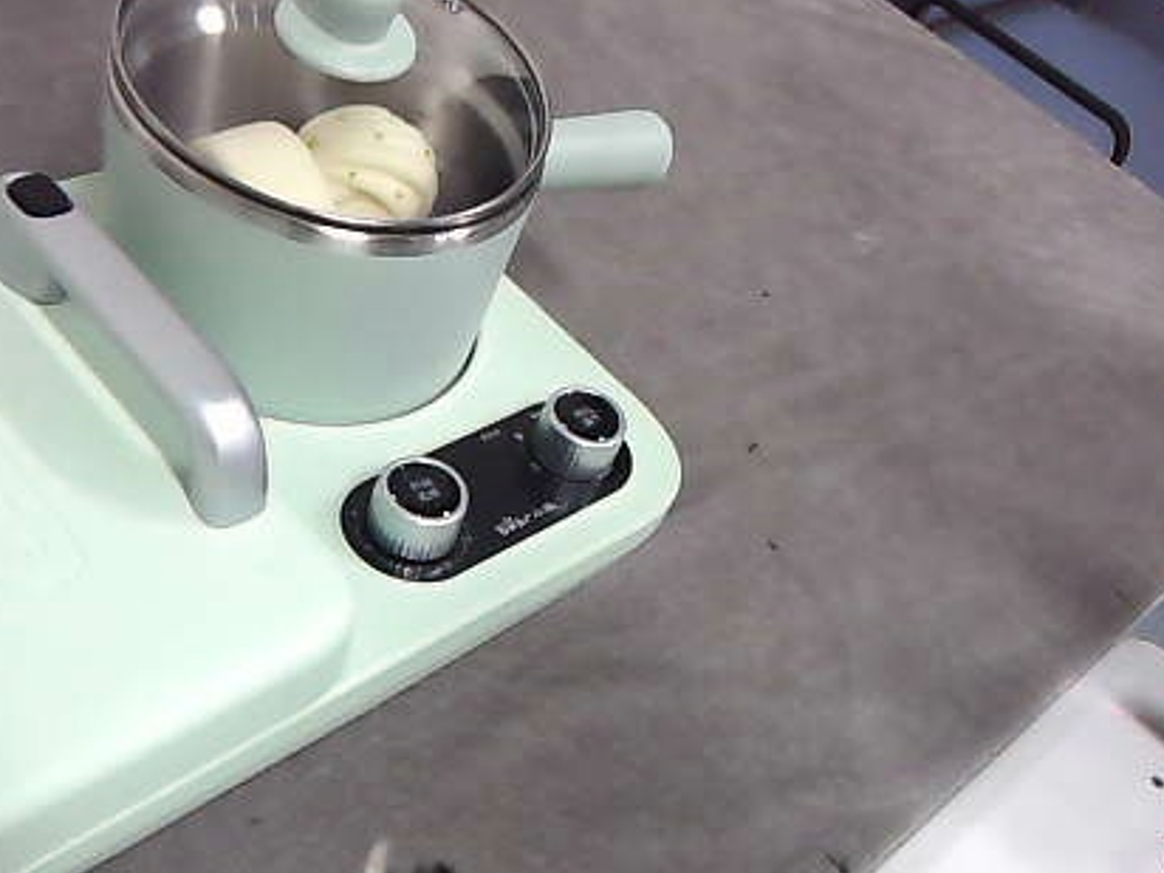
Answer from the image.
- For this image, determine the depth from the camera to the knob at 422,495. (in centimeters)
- 44.3 centimeters.
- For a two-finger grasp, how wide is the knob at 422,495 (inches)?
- 1.3 inches.
